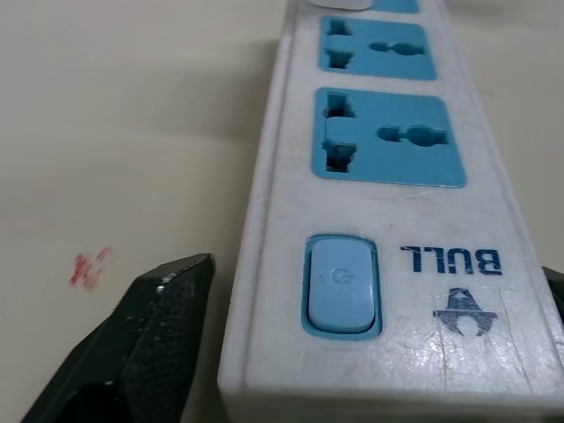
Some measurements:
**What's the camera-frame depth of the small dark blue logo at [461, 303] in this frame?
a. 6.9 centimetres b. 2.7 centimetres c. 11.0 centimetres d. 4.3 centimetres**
a

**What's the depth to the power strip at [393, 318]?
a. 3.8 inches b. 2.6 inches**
b

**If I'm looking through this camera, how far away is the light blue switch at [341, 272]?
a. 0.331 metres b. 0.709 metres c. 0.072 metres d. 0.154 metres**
c

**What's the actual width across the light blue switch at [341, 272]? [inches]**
0.5 inches

